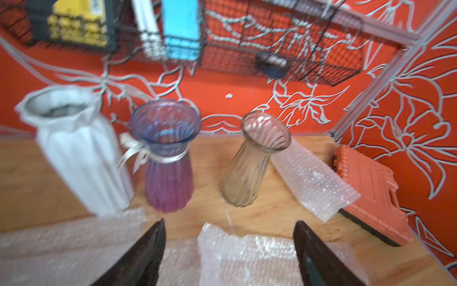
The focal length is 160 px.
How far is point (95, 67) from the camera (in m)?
0.363
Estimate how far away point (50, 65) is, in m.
0.338
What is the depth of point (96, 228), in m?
0.307
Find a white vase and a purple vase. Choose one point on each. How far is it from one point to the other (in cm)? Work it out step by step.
White vase: at (78, 158), depth: about 21.3 cm
Purple vase: at (168, 173), depth: about 27.6 cm
Offset across the image: about 10.1 cm
Depth offset = 27.6 - 21.3 = 6.3 cm
Straight-line distance = sqrt(offset across the image^2 + depth offset^2) = sqrt(10.1^2 + 6.3^2) = 11.9 cm
